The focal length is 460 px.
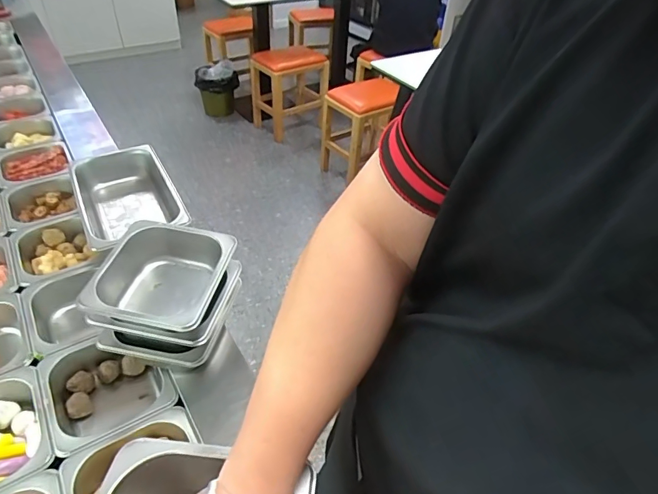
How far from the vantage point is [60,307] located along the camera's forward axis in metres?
0.83

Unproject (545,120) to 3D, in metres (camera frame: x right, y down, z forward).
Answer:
(0.100, -0.058, 0.213)

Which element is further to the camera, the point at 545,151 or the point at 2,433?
the point at 2,433

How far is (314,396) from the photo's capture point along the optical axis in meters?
0.33

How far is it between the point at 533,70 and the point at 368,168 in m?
0.15

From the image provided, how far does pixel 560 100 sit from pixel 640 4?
0.140 feet

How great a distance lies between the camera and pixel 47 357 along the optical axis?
69.6cm

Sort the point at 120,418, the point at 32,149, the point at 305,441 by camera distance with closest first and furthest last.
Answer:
the point at 305,441, the point at 120,418, the point at 32,149

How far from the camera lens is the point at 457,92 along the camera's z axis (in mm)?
265

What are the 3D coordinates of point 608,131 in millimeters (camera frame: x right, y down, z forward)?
(115, -47, 191)

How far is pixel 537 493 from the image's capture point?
0.737ft

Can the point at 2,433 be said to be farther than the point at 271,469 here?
Yes

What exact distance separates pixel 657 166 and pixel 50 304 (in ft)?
2.96

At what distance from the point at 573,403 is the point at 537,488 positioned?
0.153 feet

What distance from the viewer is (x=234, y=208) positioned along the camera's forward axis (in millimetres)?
2347

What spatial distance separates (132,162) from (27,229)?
0.26 metres

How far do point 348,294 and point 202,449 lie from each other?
0.18m

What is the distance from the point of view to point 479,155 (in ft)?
0.82

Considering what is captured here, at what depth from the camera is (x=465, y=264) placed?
0.30 meters

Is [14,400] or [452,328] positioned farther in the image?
[14,400]

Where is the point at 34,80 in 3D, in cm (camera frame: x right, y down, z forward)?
(-111.0, -62.7, 169.6)

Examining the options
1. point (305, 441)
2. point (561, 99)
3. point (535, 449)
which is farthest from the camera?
point (305, 441)

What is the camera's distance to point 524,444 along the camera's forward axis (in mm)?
237
